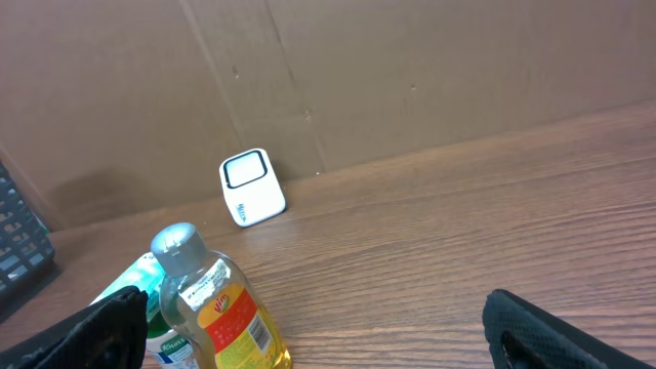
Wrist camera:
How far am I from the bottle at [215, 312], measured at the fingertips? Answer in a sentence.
The distance from the fingertips to the bottle at [215, 312] is 16.2cm.

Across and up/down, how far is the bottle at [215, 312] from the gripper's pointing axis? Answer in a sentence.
The alignment correction needed for the bottle at [215, 312] in the gripper frame is 7.6cm left and 10.4cm down.

